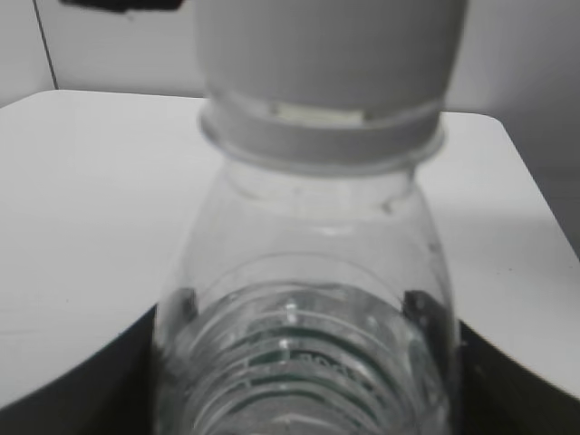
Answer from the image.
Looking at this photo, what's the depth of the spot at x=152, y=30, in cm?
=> Around 52.8cm
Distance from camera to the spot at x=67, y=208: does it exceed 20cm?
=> Yes
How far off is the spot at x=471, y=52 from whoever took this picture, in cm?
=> Around 45.5cm
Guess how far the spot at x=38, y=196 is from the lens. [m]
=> Around 0.338m
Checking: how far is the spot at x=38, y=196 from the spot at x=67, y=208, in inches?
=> Around 1.3in
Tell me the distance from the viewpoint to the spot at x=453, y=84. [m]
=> Around 0.477m
